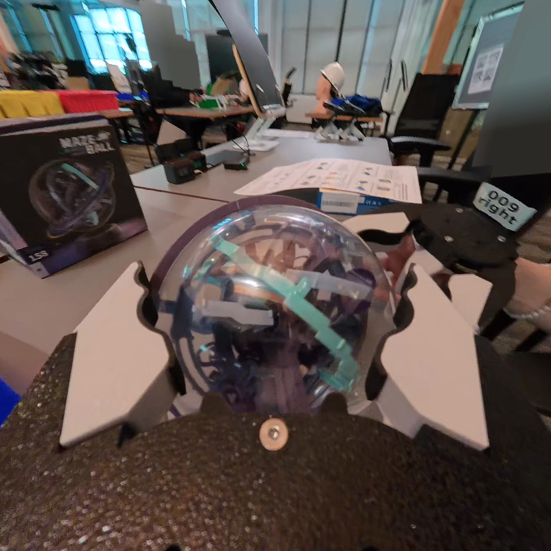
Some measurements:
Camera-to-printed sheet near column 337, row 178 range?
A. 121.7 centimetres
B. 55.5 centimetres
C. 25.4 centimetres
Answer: B. 55.5 centimetres
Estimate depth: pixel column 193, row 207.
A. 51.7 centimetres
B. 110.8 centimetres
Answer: A. 51.7 centimetres
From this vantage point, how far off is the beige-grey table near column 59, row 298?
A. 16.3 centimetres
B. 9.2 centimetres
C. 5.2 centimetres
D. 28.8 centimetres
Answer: D. 28.8 centimetres
